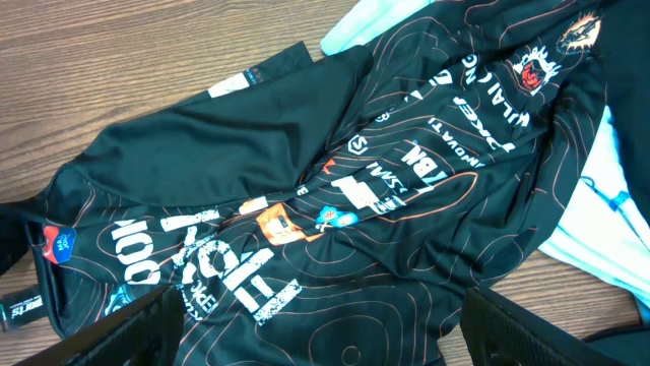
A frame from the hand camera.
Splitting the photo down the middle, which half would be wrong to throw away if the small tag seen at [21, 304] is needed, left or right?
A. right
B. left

B

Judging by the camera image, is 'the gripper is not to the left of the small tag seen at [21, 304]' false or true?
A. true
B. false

A

